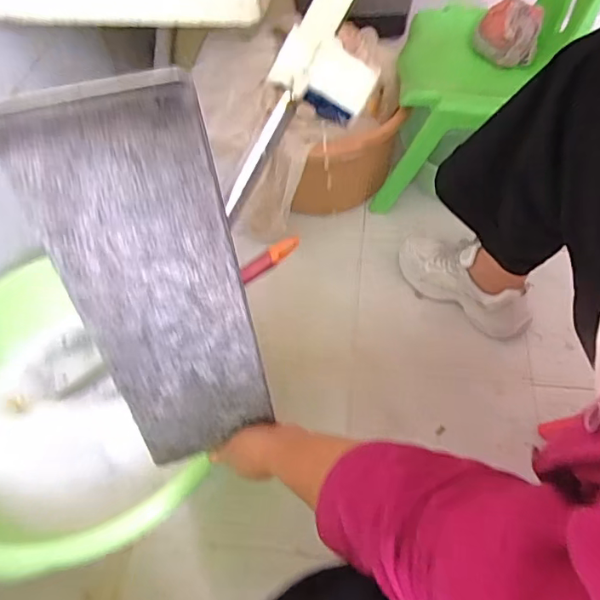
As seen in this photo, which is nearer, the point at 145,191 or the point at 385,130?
the point at 145,191

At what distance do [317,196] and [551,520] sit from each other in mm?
911

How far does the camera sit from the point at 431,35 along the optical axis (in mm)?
987

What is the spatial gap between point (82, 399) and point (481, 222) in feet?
2.17

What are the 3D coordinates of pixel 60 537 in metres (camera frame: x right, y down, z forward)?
(-0.271, 0.268, 0.570)

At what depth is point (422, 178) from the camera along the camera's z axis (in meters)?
1.01

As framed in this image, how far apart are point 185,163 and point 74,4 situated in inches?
20.78

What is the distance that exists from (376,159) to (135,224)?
0.69 m

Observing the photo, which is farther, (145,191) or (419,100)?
(419,100)

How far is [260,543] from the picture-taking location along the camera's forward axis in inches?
27.48

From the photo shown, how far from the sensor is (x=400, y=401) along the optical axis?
2.744 ft

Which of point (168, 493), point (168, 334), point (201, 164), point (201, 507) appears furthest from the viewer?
point (201, 507)

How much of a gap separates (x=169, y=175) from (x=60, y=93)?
8.8 cm

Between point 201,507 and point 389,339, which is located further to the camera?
point 389,339

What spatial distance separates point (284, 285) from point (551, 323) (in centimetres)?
49.0

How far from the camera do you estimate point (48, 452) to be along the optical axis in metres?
0.69

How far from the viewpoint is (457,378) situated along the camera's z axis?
85.9cm

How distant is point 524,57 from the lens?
0.93m

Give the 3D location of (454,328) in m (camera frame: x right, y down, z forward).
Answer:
(0.281, 0.051, 0.917)

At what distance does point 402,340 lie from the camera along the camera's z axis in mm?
904

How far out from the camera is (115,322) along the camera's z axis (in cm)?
46.2

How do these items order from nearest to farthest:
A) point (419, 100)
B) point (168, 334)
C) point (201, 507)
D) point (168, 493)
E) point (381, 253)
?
1. point (168, 334)
2. point (168, 493)
3. point (201, 507)
4. point (419, 100)
5. point (381, 253)

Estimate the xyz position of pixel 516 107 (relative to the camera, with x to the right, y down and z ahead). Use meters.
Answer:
(0.266, -0.236, 0.624)
